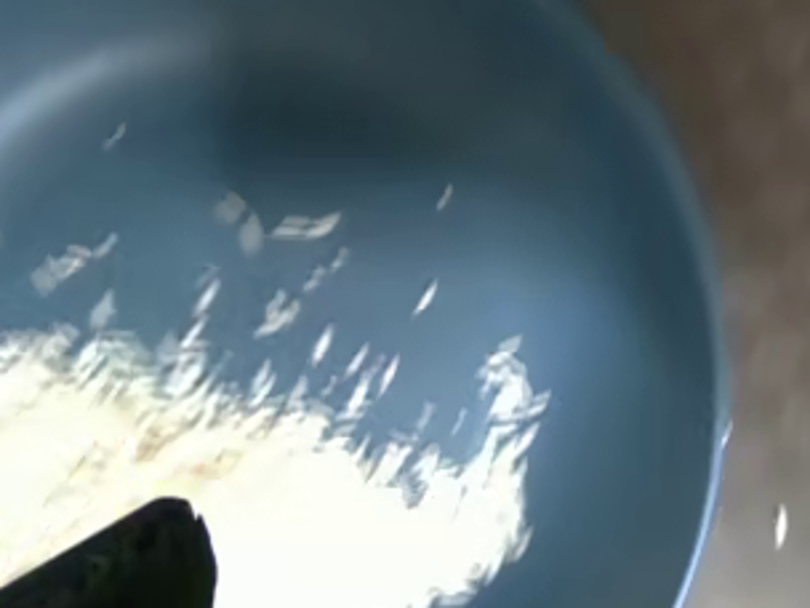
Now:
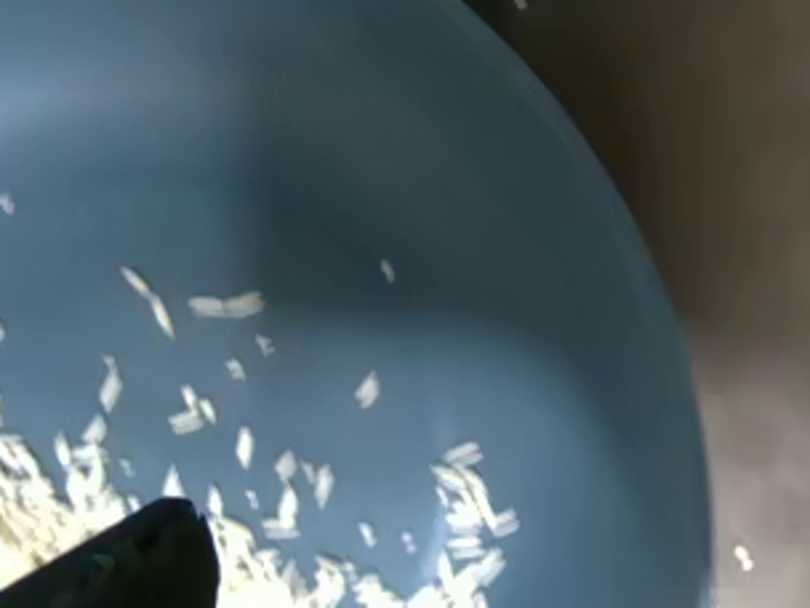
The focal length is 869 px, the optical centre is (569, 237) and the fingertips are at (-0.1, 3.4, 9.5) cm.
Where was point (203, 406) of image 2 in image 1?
[294, 306]
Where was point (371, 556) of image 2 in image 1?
[431, 430]
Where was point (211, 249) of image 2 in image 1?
[282, 175]
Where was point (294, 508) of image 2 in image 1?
[368, 390]
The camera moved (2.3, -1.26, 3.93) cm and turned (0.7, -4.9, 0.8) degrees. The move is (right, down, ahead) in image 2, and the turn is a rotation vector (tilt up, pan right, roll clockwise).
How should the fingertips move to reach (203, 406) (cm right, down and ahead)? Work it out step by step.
Same point in image 1: (294, 306)
Lens distortion: small
Corrected for the turn = (294, 306) rotated by (-0.7, 4.9, -0.8) degrees = (375, 318)
Parallax in x = 375 - 203 = 172 px
Pixels from centre = 375 - 569 = -194 px
Depth = (focal length * move right - pixels from centre * move ahead) / parallax = (869 * 2.3 - (-194) * 3.93) / 172 = (1998.7 - (-762.42)) / 172 = 2761.12 / 172 = 16.1 cm
Right of the camera = (x - centre x) * depth / focal length = (203 - 569) * 16.1 / 869 = -6.8 cm
Down from the camera = (y - centre y) * depth / focal length = (406 - 237) * 16.1 / 869 = 3.1 cm
Offset = (right, down, depth) - fingertips = (-6.8, 3.1, 16.1) - (-0.1, 3.4, 9.5) = (-6.7, -0.3, 6.6) cm
Would the fingertips close on that exact spot? no
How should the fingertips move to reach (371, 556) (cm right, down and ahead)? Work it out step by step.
Same point in image 1: (431, 430)
Lens distortion: small
Corrected for the turn = (431, 430) rotated by (-0.7, 4.9, -0.8) degrees = (509, 441)
Parallax in x = 509 - 371 = 138 px
Pixels from centre = 509 - 569 = -60 px
Depth = (focal length * move right - pixels from centre * move ahead) / parallax = (869 * 2.3 - (-60) * 3.93) / 138 = (1998.7 - (-235.8)) / 138 = 2234.5 / 138 = 16.2 cm
Right of the camera = (x - centre x) * depth / focal length = (371 - 569) * 16.2 / 869 = -3.7 cm
Down from the camera = (y - centre y) * depth / focal length = (556 - 237) * 16.2 / 869 = 5.9 cm
Offset = (right, down, depth) - fingertips = (-3.7, 5.9, 16.2) - (-0.1, 3.4, 9.5) = (-3.6, 2.5, 6.7) cm
Would the fingertips close on that exact spot? no
